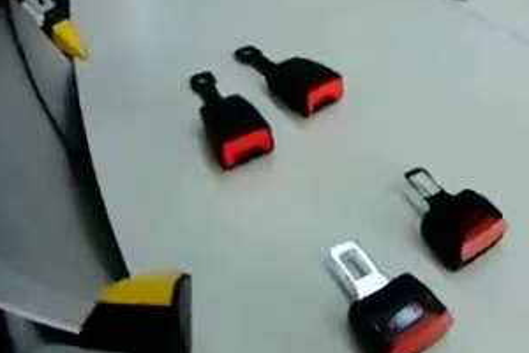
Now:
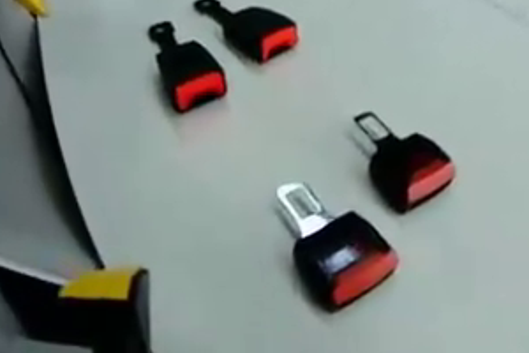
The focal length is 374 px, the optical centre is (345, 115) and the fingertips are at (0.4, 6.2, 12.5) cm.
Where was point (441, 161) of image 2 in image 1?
[493, 217]
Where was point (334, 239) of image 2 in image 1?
[390, 301]
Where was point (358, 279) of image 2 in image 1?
[413, 340]
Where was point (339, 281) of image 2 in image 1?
[394, 342]
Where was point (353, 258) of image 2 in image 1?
[411, 320]
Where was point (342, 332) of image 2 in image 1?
out of view
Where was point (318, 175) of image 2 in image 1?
[369, 234]
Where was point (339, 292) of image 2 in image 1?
[394, 352]
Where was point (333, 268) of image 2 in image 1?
[393, 331]
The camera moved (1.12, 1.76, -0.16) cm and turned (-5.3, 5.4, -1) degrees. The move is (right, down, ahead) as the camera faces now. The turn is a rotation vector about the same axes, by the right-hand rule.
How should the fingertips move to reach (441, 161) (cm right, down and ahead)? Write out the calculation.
Match in image 1: (493, 217)
Lens distortion: too large to triangulate
Depth by eye ≈ 25.6 cm
Right of the camera ≈ 6.8 cm
Down from the camera ≈ 3.3 cm
Offset = (right, down, depth) − fingertips = (6.8, 3.3, 25.6) − (0.4, 6.2, 12.5) = (6.4, -2.9, 13.1) cm
Would closing now pinch that exact spot? no
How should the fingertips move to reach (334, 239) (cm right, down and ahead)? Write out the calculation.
Match in image 1: (390, 301)
Lens distortion: too large to triangulate
Depth by eye ≈ 20.8 cm
Right of the camera ≈ -0.7 cm
Down from the camera ≈ 7.2 cm
Offset = (right, down, depth) − fingertips = (-0.7, 7.2, 20.8) − (0.4, 6.2, 12.5) = (-1.1, 1.0, 8.3) cm
Would closing now pinch that exact spot? no
